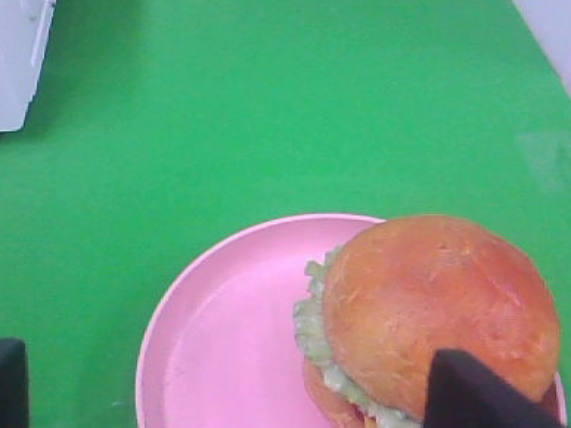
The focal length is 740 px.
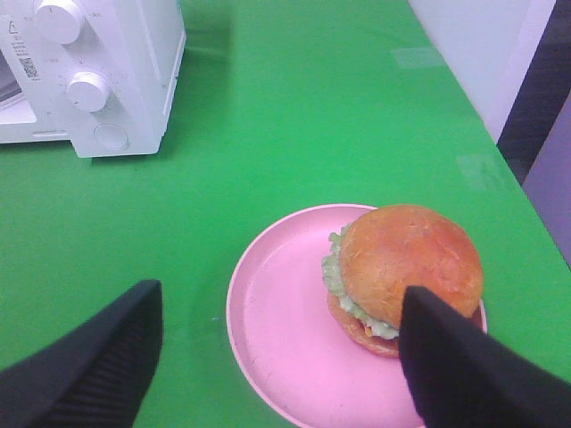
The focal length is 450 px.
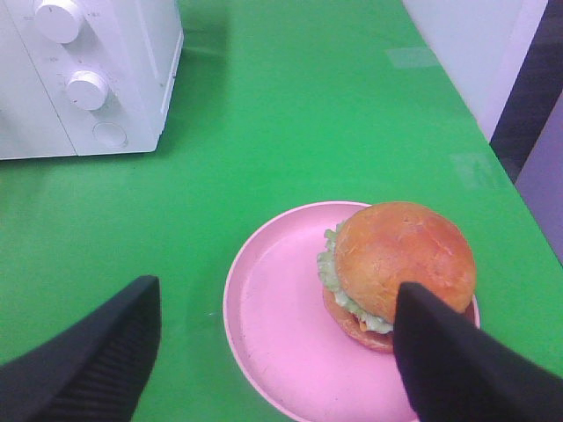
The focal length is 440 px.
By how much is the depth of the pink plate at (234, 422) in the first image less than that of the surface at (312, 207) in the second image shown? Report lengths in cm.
6.0 cm

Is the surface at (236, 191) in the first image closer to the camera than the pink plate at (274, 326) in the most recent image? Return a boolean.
false

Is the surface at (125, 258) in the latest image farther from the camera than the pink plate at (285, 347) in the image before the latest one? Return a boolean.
true

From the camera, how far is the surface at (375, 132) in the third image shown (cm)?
55.3 cm

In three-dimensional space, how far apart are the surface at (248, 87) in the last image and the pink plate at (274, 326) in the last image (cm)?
36.5 cm

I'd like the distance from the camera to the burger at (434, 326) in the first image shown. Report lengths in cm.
31.5 cm

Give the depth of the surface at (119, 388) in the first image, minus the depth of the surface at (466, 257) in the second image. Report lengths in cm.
8.2 cm

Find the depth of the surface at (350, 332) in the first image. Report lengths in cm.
33.1 cm

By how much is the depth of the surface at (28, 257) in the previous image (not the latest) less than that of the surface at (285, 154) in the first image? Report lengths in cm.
7.3 cm

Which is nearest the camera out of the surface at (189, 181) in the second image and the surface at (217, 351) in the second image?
the surface at (217, 351) in the second image

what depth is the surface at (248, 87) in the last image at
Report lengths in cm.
62.5 cm

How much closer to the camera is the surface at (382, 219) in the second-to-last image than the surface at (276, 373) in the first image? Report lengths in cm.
6.5 cm

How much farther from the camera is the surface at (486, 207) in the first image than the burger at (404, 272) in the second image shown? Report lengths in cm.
17.8 cm

